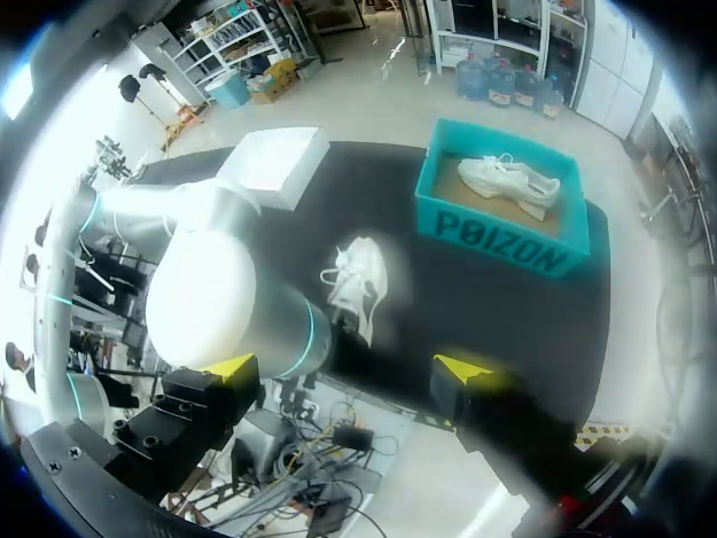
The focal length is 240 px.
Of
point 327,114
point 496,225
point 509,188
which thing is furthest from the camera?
point 327,114

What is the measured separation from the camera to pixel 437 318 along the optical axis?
0.518m

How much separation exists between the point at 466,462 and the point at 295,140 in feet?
5.459

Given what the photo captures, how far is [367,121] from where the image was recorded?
1.873 meters

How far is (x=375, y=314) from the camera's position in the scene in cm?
55.5

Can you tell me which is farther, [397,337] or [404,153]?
[404,153]

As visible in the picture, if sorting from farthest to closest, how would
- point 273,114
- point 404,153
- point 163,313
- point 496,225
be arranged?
point 273,114, point 404,153, point 496,225, point 163,313

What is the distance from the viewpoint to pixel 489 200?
571 mm

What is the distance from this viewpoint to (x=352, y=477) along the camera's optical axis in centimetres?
78.5

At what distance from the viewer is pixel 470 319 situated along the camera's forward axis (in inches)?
19.57

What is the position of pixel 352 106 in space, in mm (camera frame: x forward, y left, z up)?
(2019, 40, 1620)

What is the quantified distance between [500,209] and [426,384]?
48.0cm

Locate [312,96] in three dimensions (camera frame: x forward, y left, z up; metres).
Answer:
(2.290, 0.514, 2.026)

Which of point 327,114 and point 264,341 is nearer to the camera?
point 264,341

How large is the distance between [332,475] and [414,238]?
1072 mm

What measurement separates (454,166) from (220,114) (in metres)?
4.146

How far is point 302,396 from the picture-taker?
1.123m

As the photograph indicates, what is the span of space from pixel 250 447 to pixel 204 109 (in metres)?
5.510

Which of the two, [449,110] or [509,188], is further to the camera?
[449,110]

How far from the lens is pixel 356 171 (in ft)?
2.340

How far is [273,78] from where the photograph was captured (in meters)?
2.283

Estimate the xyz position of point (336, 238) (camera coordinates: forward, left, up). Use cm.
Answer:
(64.8, 5.9, 8.3)

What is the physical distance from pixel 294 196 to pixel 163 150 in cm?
495.9
